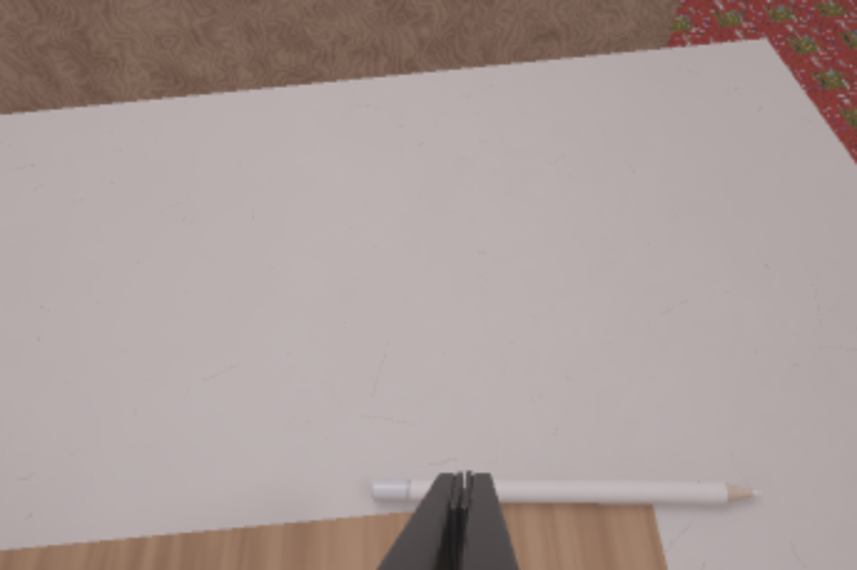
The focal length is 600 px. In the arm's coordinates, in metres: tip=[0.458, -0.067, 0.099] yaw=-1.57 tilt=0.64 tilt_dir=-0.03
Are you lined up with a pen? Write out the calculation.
Pen: at (579, 491)
Where the gripper would land, going straight down: (472, 566)
Gap right in the image ≈ 0.034 m
Gap up in the image ≈ 0.021 m
Image right, in the arm's axes = (cos(yaw), sin(yaw)) = (cos(-1.57), sin(-1.57)) = (0.001, -1.000)
Image up, in the arm's axes = (-sin(yaw), cos(yaw)) = (1.000, 0.001)
Move = gap right × image right + gap up × image up = 0.034 × (0.001, -1.000) + 0.021 × (1.000, 0.001) = (0.021, -0.034) m
Target = tip + move = (0.458, -0.067) + (0.021, -0.034) = (0.479, -0.101) m
Length of the move = √(0.021² + (-0.034)²) = 0.040 m
Lined up (within 0.02 m)? 0.040 ≥ 0.02, so no
